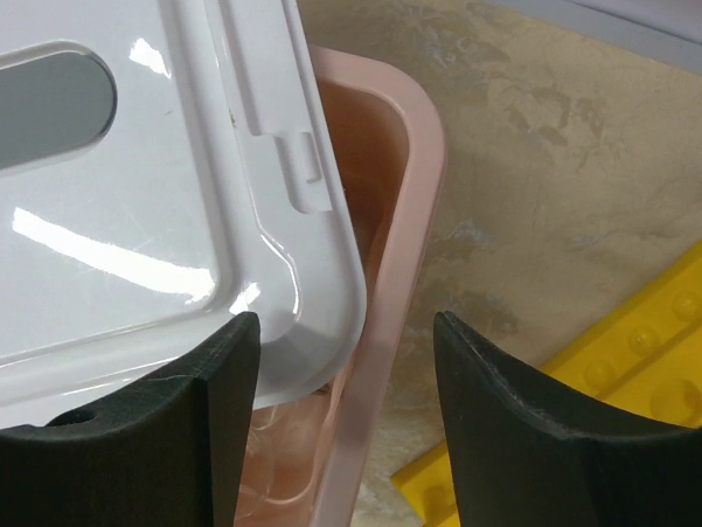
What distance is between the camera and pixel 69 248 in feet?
0.515

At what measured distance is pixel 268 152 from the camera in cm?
15.1

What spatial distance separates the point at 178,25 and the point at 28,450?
5.88 inches

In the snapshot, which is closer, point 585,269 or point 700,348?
point 700,348

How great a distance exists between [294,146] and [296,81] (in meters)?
0.020

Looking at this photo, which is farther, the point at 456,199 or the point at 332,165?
the point at 456,199

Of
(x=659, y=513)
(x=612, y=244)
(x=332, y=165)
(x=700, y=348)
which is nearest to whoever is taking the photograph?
(x=659, y=513)

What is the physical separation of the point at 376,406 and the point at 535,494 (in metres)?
0.099

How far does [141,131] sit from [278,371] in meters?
0.085

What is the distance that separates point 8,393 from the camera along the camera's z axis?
0.153m

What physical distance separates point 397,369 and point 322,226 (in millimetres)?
178

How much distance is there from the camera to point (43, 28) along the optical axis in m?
0.162

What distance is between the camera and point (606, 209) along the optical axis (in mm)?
304

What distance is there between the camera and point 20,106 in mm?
161

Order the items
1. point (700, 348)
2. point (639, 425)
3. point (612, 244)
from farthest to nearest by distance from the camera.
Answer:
1. point (612, 244)
2. point (700, 348)
3. point (639, 425)

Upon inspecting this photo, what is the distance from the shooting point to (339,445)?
163mm

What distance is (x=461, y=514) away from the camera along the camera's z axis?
11.2cm

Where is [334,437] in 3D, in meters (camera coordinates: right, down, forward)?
(-0.005, 0.056, 0.164)

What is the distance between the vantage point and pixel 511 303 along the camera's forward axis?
0.999 ft

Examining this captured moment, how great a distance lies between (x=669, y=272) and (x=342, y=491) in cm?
23.9

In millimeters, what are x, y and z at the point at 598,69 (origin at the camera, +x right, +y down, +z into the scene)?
(152, -119, 309)

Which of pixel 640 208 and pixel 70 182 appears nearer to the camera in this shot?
pixel 70 182

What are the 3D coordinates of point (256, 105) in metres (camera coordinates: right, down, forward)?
(-0.029, -0.048, 0.154)
